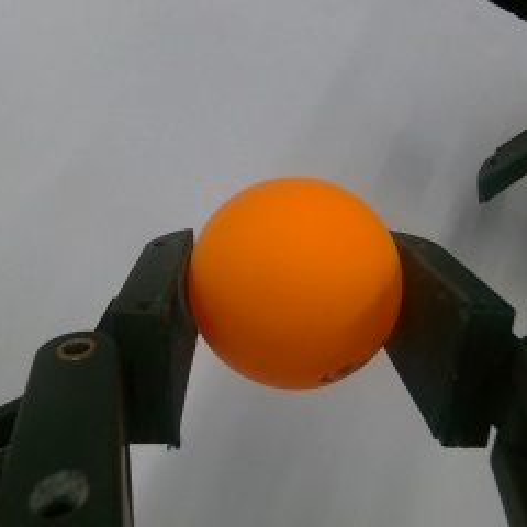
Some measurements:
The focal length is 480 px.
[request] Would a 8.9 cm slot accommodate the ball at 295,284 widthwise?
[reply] yes
